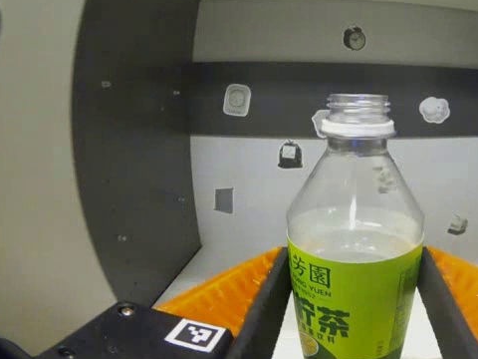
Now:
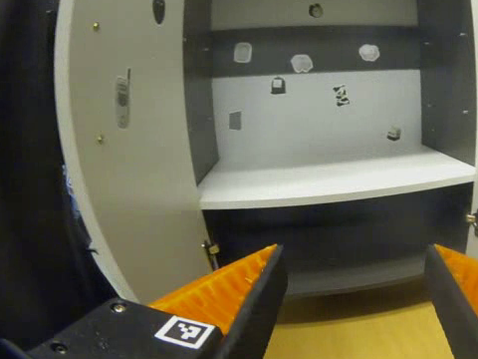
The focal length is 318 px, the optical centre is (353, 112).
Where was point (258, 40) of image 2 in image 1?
[261, 81]
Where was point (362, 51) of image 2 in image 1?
[425, 107]
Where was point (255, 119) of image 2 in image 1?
[254, 200]
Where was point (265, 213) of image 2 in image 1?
hidden
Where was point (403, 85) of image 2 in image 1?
out of view
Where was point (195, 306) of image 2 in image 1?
on the gripper
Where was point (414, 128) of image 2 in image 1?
out of view
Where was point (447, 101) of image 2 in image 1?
out of view
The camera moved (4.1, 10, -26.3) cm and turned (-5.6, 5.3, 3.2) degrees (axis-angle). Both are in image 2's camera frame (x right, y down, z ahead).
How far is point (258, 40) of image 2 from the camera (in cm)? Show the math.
In image 1: (261, 81)
Lens distortion: too large to triangulate
Estimated depth: about 68.1 cm
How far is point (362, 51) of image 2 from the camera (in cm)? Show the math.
In image 1: (425, 107)
Lens distortion: too large to triangulate
Estimated depth: about 73.7 cm
